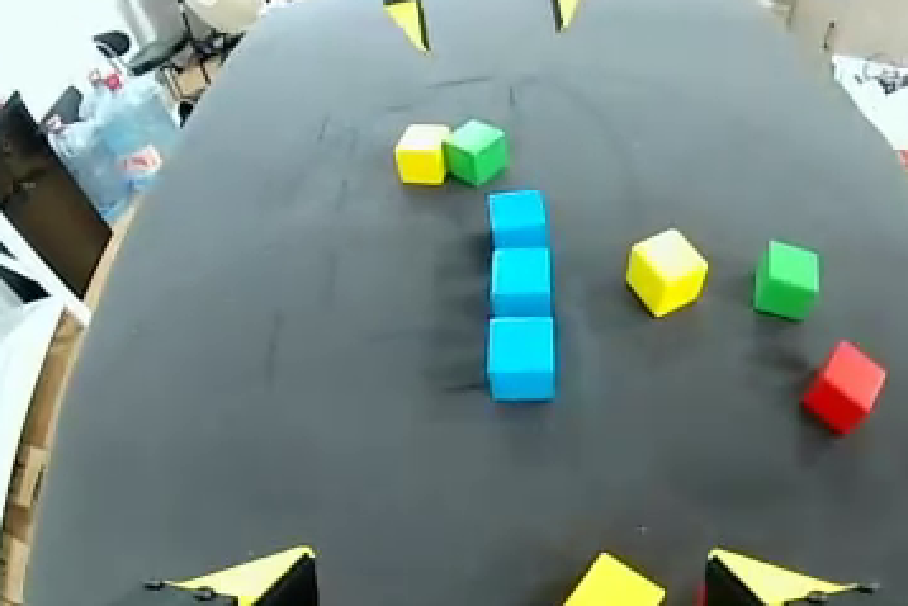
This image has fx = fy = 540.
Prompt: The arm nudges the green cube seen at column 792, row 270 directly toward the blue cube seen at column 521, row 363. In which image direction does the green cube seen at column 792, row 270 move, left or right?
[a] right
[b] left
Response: [b] left

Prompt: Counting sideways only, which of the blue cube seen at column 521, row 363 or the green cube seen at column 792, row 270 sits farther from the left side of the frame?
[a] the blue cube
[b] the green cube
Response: [b] the green cube

